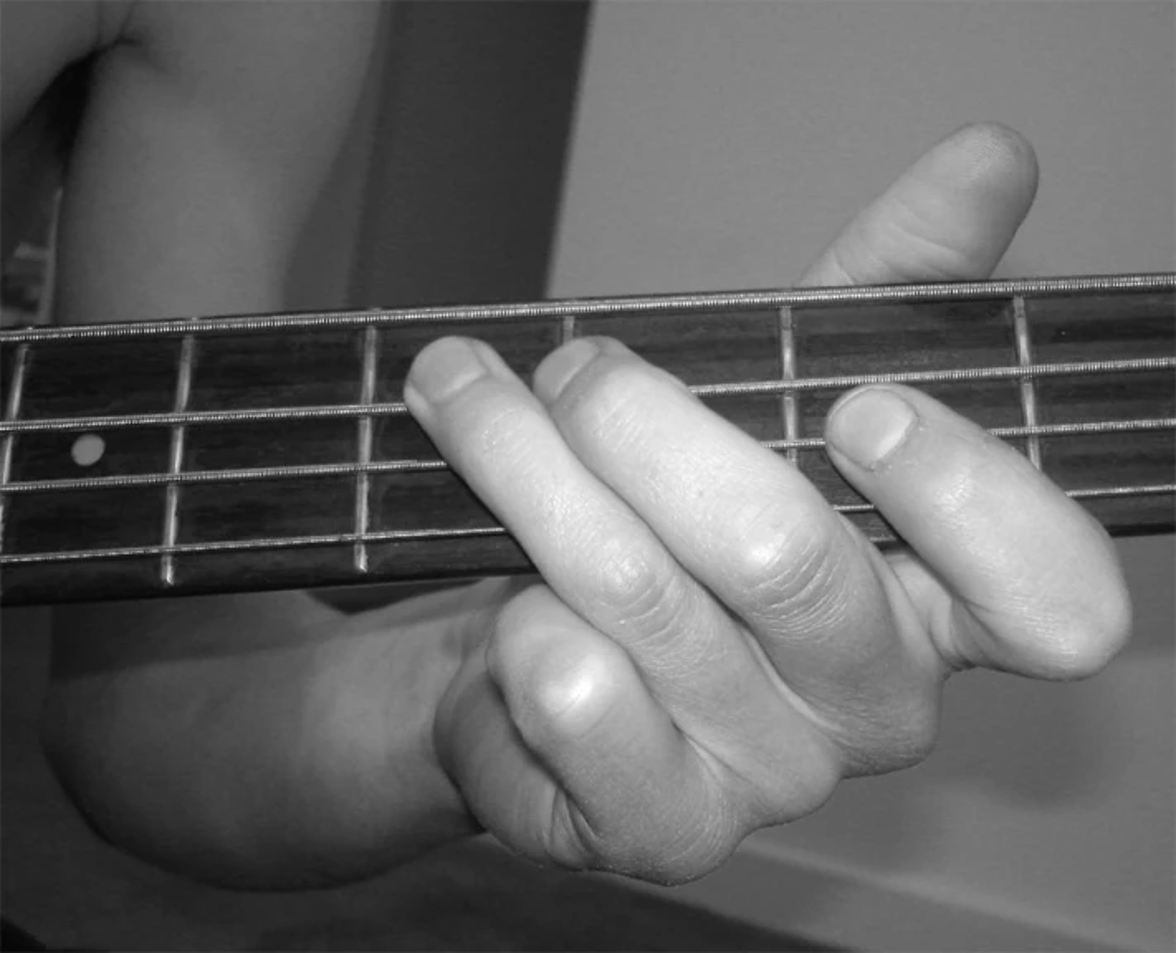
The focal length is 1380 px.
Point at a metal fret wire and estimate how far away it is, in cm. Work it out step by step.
Position in the image: (176, 460)
Opposite edges: (166, 583), (189, 335)
Apparent size = sqrt((189 - 166)^2 + (583 - 335)^2) = 249 px
Physical size ≈ 5.3 cm
Distance = focal length * physical size / apparent size = 1380 * 5.3 / 249 = 29.4 cm
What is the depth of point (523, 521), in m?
0.275
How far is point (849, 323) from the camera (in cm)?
28.5
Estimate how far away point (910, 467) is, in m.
0.267
